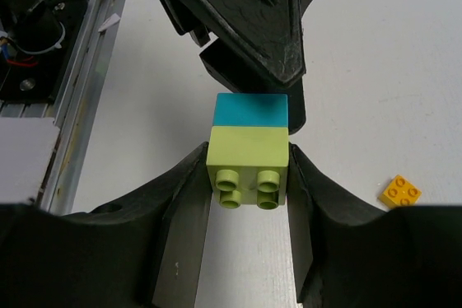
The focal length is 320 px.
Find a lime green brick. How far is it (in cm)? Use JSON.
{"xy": [248, 157], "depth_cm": 12.3}
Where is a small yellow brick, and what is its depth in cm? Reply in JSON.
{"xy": [401, 193], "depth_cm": 35.5}
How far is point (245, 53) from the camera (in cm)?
12.3
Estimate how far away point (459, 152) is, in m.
0.402
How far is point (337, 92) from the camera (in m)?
0.444
